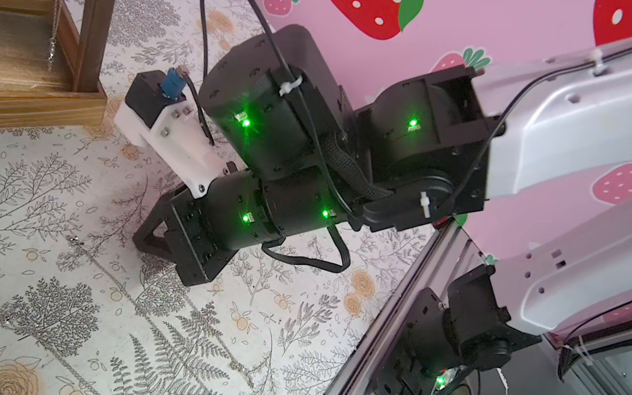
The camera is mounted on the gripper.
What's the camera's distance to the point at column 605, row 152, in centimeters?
Looks like 21.5 centimeters.

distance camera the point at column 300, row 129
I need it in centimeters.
Close to 22.0 centimeters.

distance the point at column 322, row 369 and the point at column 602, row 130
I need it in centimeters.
About 30.1 centimeters apart.

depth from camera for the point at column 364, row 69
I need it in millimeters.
I'd say 725 millimeters.

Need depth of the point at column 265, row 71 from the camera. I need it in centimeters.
About 20.7 centimeters from the camera.

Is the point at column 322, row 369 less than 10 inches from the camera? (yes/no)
no

